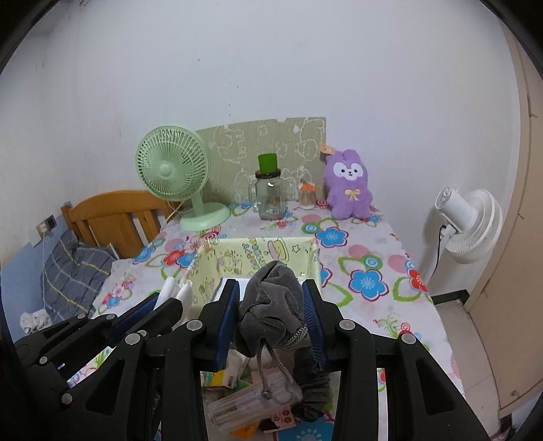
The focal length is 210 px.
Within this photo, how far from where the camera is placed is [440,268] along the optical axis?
818mm

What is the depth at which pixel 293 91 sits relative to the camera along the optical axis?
1.741ft

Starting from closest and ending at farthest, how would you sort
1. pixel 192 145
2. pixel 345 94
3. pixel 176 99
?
pixel 192 145, pixel 345 94, pixel 176 99

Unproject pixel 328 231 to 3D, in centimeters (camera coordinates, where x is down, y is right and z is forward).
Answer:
(-0.2, 15.0, 52.6)

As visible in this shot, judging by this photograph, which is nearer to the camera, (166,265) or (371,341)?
(371,341)

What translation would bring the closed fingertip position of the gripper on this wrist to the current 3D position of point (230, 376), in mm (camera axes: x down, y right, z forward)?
(133, -47, 72)

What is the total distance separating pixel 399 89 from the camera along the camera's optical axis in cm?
46.2

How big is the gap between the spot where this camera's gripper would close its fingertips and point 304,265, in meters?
0.241

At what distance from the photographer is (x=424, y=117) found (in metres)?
0.493

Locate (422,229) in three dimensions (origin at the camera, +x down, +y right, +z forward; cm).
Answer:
(-1.2, 64.7, 71.7)

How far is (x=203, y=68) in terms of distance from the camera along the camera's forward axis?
50.0 centimetres

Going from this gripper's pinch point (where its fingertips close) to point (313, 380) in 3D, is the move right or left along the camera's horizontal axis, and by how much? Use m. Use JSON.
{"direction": "right", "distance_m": 0.051}

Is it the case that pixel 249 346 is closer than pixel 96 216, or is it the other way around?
pixel 249 346

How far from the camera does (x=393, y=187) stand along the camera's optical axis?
2.129 ft

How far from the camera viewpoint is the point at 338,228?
1.764 ft

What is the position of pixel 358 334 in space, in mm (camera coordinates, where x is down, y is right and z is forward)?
(39, 34, 68)

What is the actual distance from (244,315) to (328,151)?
1.995ft

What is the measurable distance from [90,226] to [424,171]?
64.64 inches

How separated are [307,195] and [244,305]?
0.547 meters

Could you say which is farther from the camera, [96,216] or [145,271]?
[96,216]

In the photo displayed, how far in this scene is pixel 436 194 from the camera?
627mm

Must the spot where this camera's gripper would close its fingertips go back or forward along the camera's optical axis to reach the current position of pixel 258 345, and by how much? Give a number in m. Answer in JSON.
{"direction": "back", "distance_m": 0.025}

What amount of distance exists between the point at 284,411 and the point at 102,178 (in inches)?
43.10

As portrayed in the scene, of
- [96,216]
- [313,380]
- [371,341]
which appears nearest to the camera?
[371,341]

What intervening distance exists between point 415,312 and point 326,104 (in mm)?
599

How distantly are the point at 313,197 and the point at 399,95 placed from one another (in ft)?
1.556

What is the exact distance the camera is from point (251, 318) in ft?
0.340
